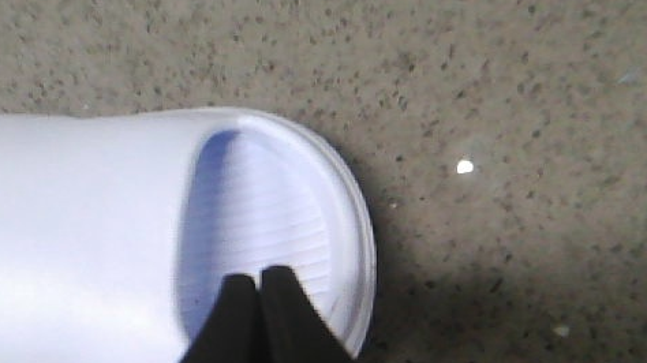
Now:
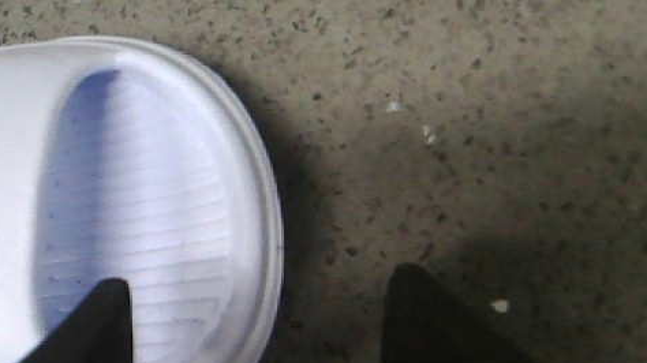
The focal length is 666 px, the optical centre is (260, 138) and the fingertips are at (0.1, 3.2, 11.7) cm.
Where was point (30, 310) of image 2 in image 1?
[173, 311]
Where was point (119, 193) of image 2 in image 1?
[236, 229]
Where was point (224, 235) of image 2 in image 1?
[325, 258]
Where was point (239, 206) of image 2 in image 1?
[339, 234]
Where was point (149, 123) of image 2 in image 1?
[262, 173]
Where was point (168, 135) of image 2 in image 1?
[278, 182]
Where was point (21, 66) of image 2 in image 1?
[165, 125]
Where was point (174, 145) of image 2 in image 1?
[282, 189]
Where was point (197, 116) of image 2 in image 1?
[305, 164]
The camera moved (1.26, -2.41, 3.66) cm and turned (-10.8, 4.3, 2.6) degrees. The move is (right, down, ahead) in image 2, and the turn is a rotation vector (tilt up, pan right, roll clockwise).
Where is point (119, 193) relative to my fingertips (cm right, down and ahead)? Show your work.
Match in image 1: (236, 229)
Lens distortion: small
Without the rotation = (236, 229) rotated by (10.8, -4.3, -2.6) degrees = (187, 105)
Disparity in y = 105 - 193 = -88 px
Pixels from centre = 105 - 138 = -33 px
Depth = (focal length × move down - pixels from centre × move ahead) / disparity = (666 × (-2.41) - (-33) × 3.66) / (-88) = (-1605.06 - (-120.78)) / (-88) = -1484.28 / (-88) = 16.9 cm
Right of the camera = (x - centre x) × depth / focal length = (119 - 260) × 16.9 / 666 = -3.6 cm
Down from the camera = (y - centre y) × depth / focal length = (193 - 138) × 16.9 / 666 = 1.4 cm
Offset = (right, down, depth) - fingertips = (-3.6, 1.4, 16.9) - (0.1, 3.2, 11.7) = (-3.7, -1.8, 5.2) cm
Between the fingers? no
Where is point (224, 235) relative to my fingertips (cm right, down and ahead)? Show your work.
Match in image 1: (325, 258)
Lens distortion: small
Without the rotation = (325, 258) rotated by (10.8, -4.3, -2.6) degrees = (277, 129)
Disparity in y = 129 - 235 = -106 px
Pixels from centre = 129 - 138 = -9 px
Depth = (focal length × move down - pixels from centre × move ahead) / disparity = (666 × (-2.41) - (-9) × 3.66) / (-106) = (-1605.06 - (-32.94)) / (-106) = -1572.12 / (-106) = 14.8 cm
Right of the camera = (x - centre x) × depth / focal length = (224 - 260) × 14.8 / 666 = -0.8 cm
Down from the camera = (y - centre y) × depth / focal length = (235 - 138) × 14.8 / 666 = 2.2 cm
Offset = (right, down, depth) - fingertips = (-0.8, 2.2, 14.8) - (0.1, 3.2, 11.7) = (-0.9, -1.0, 3.1) cm
Between the fingers? no
